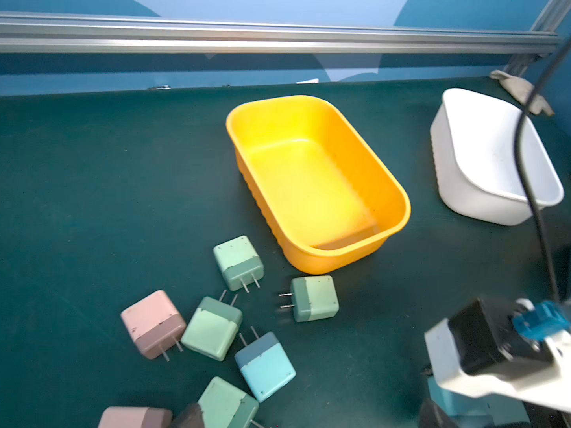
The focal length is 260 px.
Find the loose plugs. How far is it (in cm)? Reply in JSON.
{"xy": [212, 327], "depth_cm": 24.2}
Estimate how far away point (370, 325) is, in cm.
29.3
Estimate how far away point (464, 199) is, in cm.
37.7
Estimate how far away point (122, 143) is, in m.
0.355
